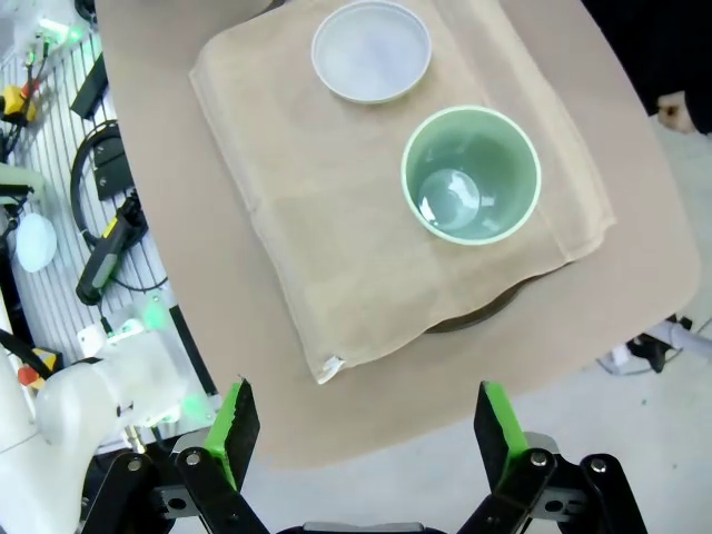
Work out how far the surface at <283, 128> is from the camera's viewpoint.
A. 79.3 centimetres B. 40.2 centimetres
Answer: B
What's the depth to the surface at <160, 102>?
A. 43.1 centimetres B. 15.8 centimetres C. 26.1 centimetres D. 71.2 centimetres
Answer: A
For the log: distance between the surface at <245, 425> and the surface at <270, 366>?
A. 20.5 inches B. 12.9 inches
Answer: B
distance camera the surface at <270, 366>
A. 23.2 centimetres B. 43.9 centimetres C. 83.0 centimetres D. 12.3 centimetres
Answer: B
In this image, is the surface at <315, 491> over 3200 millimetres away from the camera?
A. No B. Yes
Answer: A
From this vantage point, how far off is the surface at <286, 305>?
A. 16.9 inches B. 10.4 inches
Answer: A
